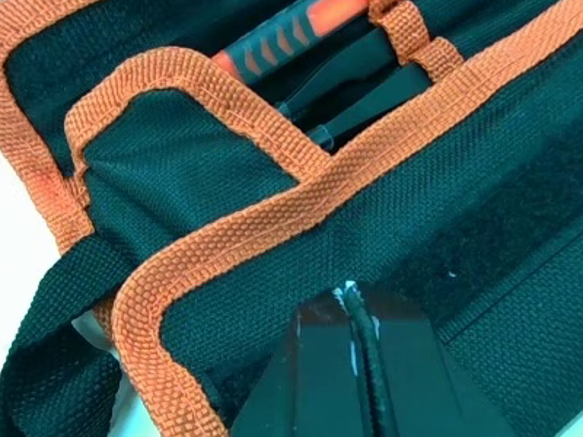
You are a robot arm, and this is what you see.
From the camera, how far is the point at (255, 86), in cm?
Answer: 13.9 cm
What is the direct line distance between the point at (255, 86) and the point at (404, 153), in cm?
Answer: 4.3 cm
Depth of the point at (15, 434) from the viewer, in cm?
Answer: 10.1 cm
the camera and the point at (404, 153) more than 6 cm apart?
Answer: yes
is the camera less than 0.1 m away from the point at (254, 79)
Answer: no
